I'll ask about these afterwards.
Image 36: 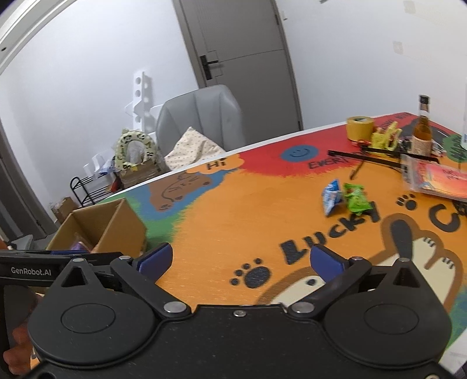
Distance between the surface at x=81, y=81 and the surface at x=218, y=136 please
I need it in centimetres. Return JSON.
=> {"result_cm": 165.2}
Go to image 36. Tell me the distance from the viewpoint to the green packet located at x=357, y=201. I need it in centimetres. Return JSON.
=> {"result_cm": 30.4}
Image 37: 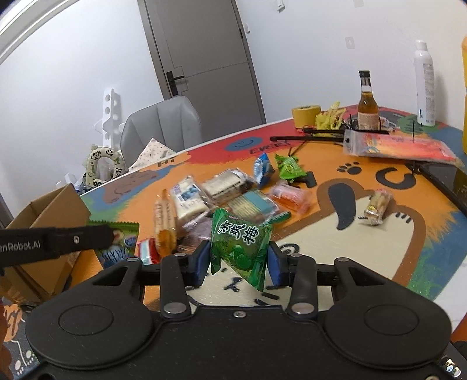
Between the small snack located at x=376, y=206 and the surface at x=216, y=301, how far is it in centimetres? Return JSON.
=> {"result_cm": 19.2}
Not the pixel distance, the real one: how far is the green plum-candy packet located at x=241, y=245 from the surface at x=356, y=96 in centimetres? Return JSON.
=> {"result_cm": 95.1}
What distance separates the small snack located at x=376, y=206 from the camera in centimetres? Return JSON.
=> {"result_cm": 20.4}
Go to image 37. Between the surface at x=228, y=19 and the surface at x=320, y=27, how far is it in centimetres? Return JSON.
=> {"result_cm": 126.6}
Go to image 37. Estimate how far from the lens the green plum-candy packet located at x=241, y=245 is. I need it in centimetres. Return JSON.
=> {"result_cm": 13.0}
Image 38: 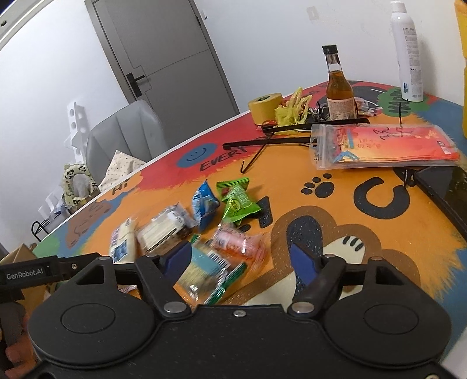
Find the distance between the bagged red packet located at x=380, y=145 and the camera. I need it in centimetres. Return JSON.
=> {"result_cm": 23.4}
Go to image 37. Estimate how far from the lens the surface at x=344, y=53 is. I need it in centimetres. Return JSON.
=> {"result_cm": 72.4}
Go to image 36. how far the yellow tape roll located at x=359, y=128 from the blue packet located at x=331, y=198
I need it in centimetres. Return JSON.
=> {"result_cm": 28.2}
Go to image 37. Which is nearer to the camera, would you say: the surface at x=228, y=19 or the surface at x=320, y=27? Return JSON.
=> {"result": "surface at x=320, y=27"}
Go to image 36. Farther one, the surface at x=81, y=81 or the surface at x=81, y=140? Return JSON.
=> {"result": "surface at x=81, y=140"}
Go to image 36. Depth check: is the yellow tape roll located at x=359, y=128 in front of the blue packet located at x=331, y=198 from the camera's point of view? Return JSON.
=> {"result": false}
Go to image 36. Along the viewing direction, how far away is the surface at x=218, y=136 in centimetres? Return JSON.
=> {"result_cm": 113.6}
